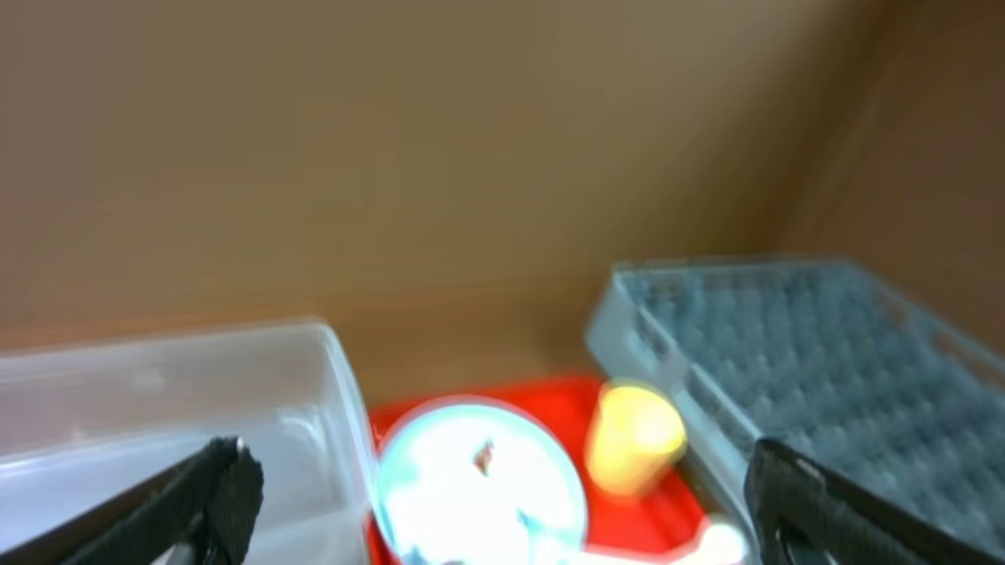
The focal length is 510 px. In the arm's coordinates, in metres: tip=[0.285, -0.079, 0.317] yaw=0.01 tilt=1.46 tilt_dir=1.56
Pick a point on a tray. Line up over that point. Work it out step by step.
Tray: pixel (650, 526)
Going straight down, the gripper lands: below the image
Gap right in the image ≈ 0.204 m
Gap up in the image ≈ 0.207 m
Image right, in the arm's axes = (cos(yaw), sin(yaw)) = (cos(0.01), sin(0.01)) = (1.000, 0.010)
Image up, in the arm's axes = (-sin(yaw), cos(yaw)) = (-0.010, 1.000)
Move = gap right * image right + gap up * image up = 0.204 * (1.000, 0.010) + 0.207 * (-0.010, 1.000) = (0.202, 0.209) m
New position = tip + move = (0.285, -0.079) + (0.202, 0.209) = (0.487, 0.130) m
Distance to move = sqrt(0.202^2 + 0.209^2) = 0.291 m
Lined up to begin with (within 0.02 m)? 0.291 >= 0.02, so no
